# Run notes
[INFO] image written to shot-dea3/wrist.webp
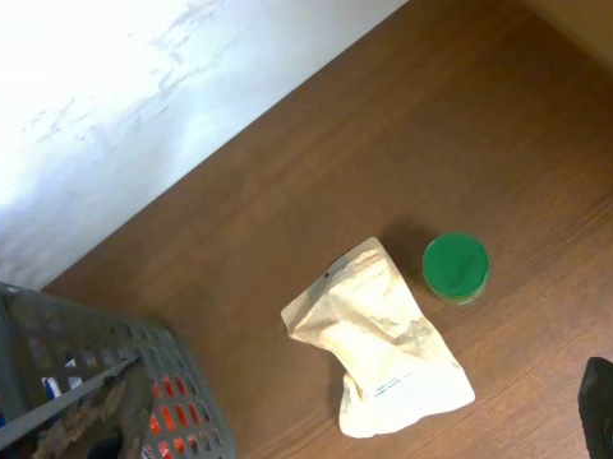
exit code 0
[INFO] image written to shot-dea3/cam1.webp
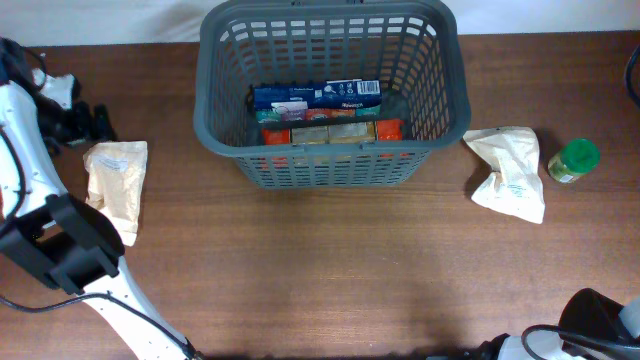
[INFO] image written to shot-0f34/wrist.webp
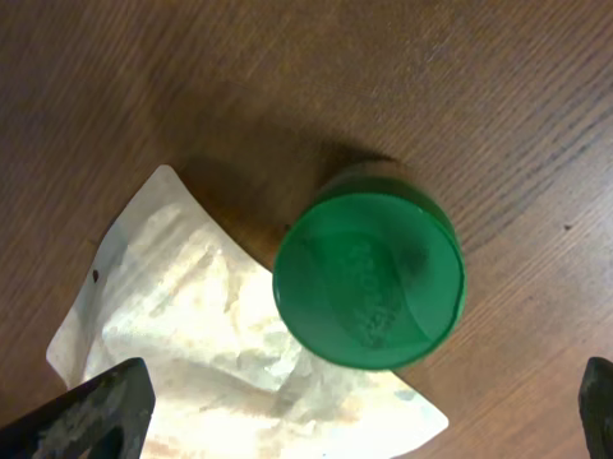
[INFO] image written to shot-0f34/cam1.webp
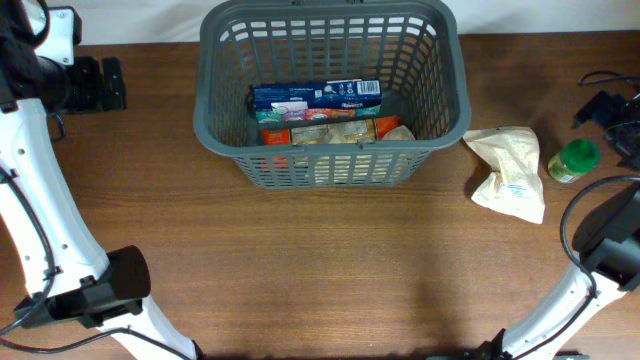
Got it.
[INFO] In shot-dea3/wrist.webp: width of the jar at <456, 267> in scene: 6.5 cm
